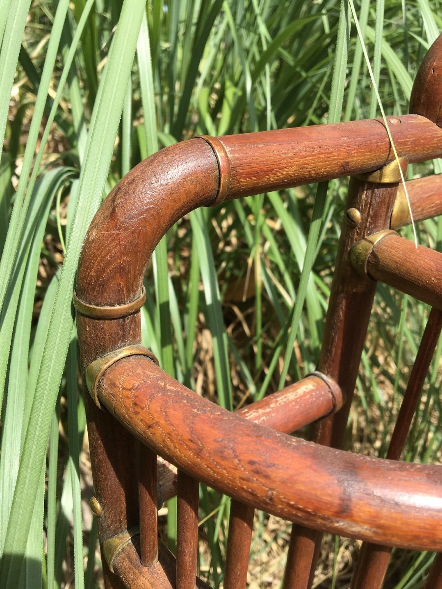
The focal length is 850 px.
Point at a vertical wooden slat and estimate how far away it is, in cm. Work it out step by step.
Pixel: (148, 504)
Edge pixels: (145, 445), (149, 566)
Apparent size = √((149 − 145)² + (566 − 445)²) = 121 px
Physical size ≈ 7.0 cm
Depth = focal length × physical size ÷ apparent size = 850 × 7.0 ÷ 121 = 49.2 cm
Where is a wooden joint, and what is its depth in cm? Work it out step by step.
Pixel: (108, 362)
Edge pixels: (86, 383), (143, 345)
Apparent size = √((143 − 86)² + (383 − 345)²) = 69 px
Physical size ≈ 3.8 cm
Depth = focal length × physical size ÷ apparent size = 850 × 3.8 ÷ 69 = 46.8 cm
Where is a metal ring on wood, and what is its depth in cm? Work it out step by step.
Pixel: (109, 309)
Edge pixels: (76, 309), (142, 306)
Apparent size = √((142 − 76)² + (309 − 306)²) = 66 px
Physical size ≈ 3.7 cm
Depth = focal length × physical size ÷ apparent size = 850 × 3.7 ÷ 66 = 47.7 cm
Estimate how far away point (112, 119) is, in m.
0.49
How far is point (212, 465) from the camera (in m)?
0.42
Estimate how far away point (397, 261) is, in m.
0.56
